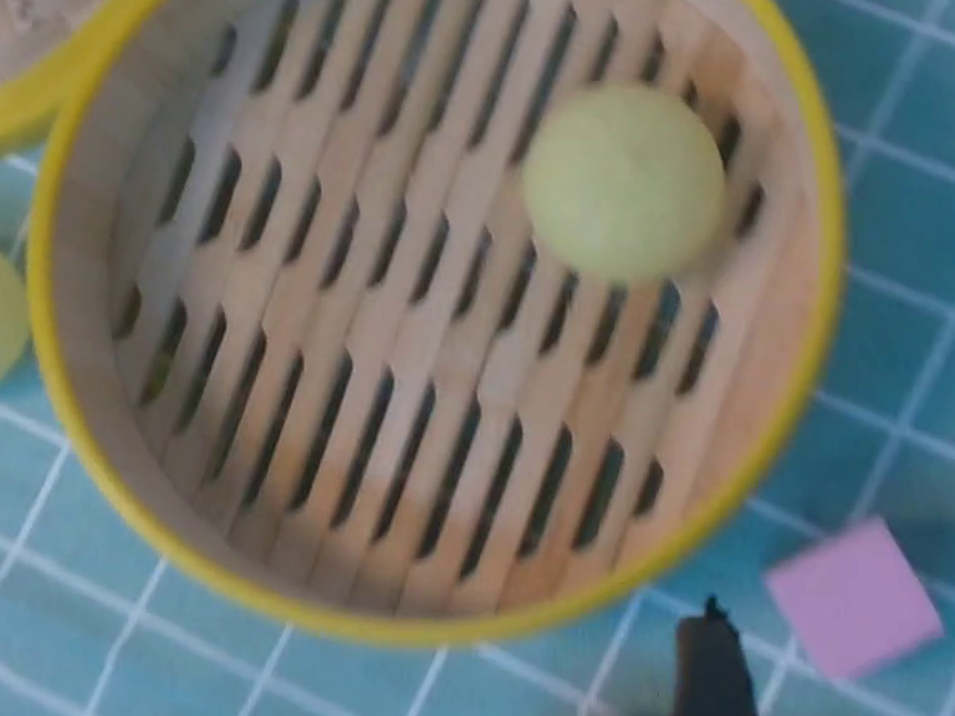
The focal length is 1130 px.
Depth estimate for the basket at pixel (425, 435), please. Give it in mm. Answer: 338 mm
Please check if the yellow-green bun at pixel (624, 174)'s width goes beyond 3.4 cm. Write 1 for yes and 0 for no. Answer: 1
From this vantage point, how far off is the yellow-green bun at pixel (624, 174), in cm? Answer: 29.7 cm
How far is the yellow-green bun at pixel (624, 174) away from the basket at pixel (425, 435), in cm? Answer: 9.8 cm
